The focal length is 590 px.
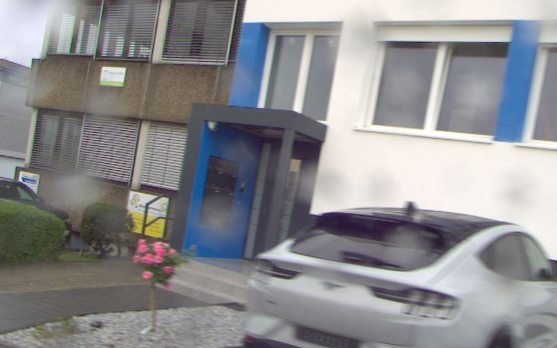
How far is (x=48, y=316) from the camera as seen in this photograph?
721cm

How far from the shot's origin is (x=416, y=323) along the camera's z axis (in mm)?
3439

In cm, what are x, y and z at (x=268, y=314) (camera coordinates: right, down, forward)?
(-7, 94, 411)

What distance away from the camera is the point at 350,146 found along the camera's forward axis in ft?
32.3

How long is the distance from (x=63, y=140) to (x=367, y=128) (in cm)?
1164

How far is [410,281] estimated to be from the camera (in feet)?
11.5

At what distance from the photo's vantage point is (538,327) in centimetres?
469

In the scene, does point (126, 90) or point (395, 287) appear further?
point (126, 90)

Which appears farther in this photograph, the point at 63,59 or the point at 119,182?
the point at 63,59

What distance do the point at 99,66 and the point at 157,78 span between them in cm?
240

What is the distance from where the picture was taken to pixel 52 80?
62.2 feet

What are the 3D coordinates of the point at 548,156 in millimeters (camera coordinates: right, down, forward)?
(3729, -253, 7888)

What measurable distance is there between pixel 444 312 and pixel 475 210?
5300 millimetres

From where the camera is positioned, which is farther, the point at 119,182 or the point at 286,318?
the point at 119,182

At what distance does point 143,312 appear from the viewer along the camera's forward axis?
7.35m

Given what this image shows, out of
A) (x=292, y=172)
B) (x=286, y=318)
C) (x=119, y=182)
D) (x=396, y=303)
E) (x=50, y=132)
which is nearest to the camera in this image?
(x=396, y=303)

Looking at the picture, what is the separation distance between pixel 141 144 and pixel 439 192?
9808 mm

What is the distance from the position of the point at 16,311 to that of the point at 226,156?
15.2 ft

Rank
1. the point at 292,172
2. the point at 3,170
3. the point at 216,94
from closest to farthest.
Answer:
the point at 292,172, the point at 216,94, the point at 3,170

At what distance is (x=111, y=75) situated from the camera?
56.8ft

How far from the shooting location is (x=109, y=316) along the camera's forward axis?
6.85 m

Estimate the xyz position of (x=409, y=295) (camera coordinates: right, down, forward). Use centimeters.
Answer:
(79, 70, 347)

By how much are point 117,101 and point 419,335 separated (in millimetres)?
14863
